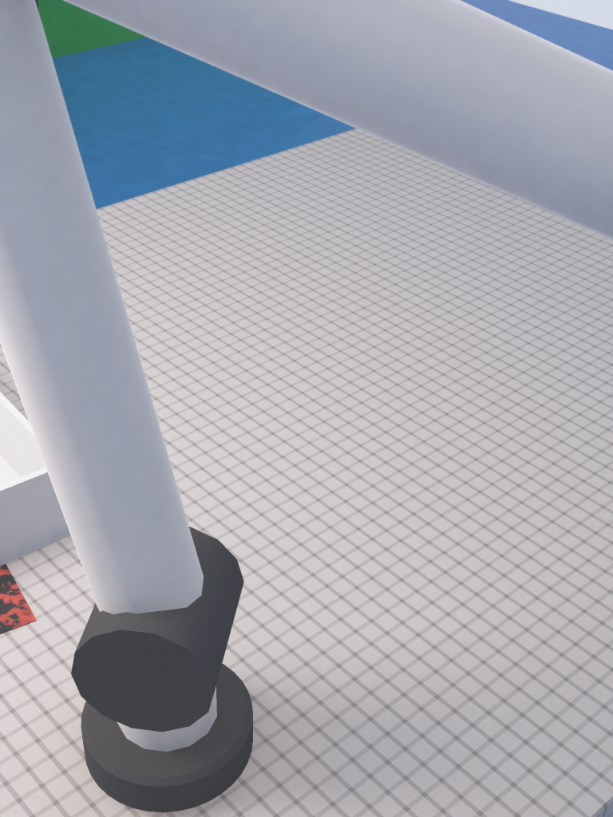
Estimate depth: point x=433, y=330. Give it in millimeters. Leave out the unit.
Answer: 1267
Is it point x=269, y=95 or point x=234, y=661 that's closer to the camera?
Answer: point x=234, y=661
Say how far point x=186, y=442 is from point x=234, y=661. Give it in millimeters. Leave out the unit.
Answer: 285
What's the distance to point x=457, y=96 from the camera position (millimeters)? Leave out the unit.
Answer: 482
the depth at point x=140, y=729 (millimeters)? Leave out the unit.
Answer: 732
